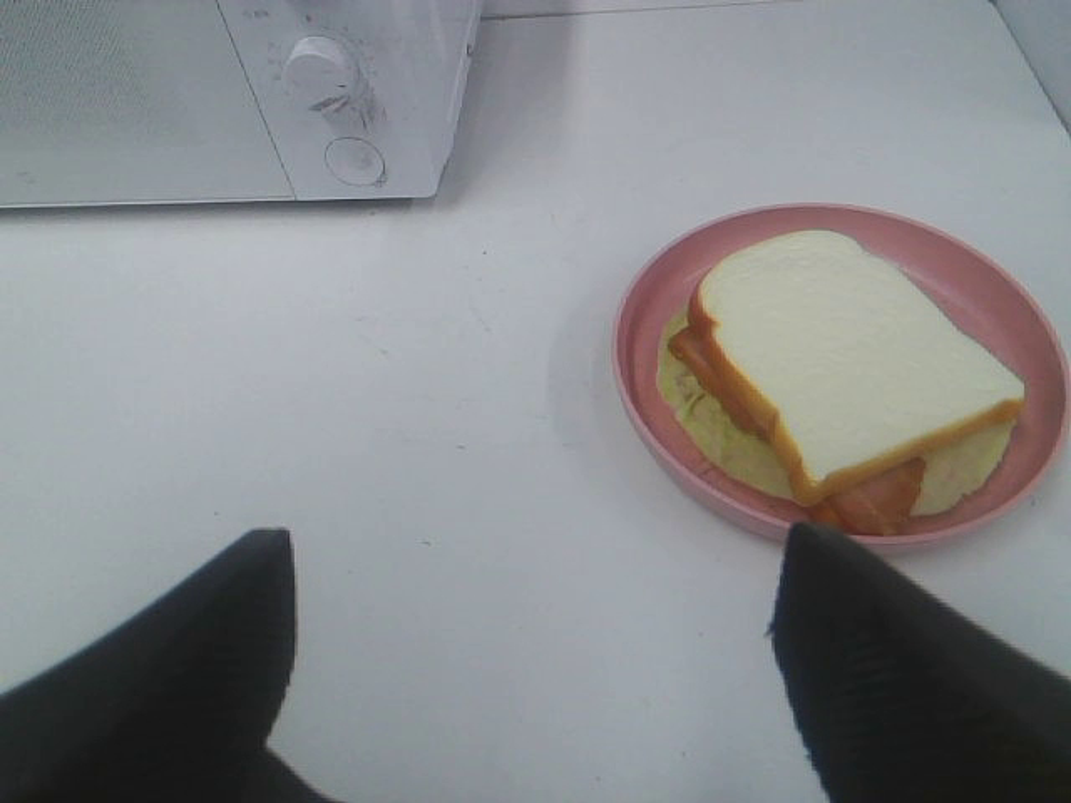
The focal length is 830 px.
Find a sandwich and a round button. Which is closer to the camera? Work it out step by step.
Sandwich: at (815, 375), depth ≈ 37.0 cm
Round button: at (352, 158), depth ≈ 50.8 cm
Compare the depths: 37.0 < 50.8
Closer to the camera: sandwich
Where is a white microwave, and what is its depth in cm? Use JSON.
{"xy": [139, 101], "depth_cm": 48.6}
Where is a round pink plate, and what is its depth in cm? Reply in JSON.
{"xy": [964, 283], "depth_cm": 44.0}
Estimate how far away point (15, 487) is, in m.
0.435
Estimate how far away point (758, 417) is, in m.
0.373
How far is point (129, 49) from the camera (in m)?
0.460
